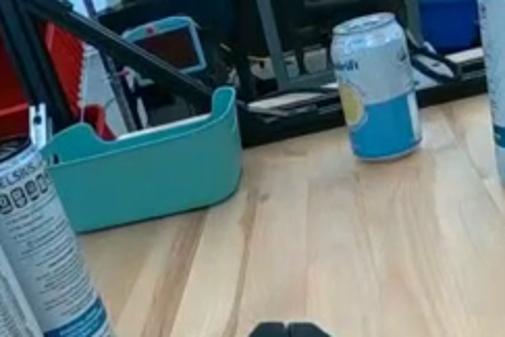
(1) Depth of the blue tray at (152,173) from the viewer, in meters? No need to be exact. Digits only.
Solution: 0.63
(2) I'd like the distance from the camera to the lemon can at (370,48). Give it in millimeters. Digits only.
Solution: 576
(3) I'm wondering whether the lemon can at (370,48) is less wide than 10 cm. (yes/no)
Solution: Yes
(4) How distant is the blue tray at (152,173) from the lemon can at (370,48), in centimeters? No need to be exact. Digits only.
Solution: 22
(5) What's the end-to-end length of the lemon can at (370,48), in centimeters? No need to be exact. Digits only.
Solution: 13
